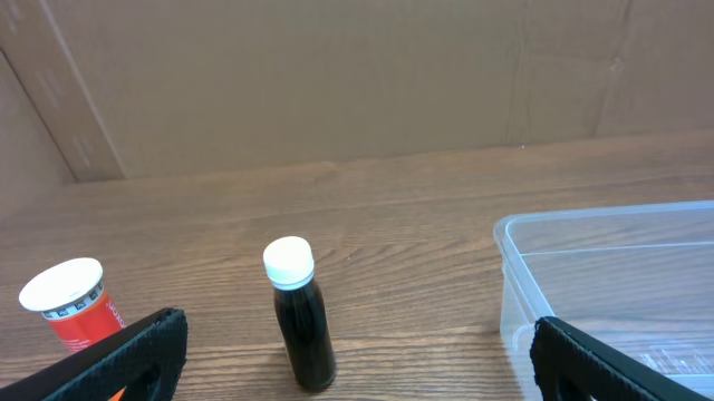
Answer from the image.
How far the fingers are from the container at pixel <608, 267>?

approx 25.5 centimeters

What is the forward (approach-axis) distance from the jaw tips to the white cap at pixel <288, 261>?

About 10.4 centimeters.

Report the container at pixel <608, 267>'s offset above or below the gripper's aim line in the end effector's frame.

It's 9.0 centimeters down.

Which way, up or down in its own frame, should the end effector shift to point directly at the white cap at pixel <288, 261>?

You'd move down.

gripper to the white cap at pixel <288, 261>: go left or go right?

I'm going with left.

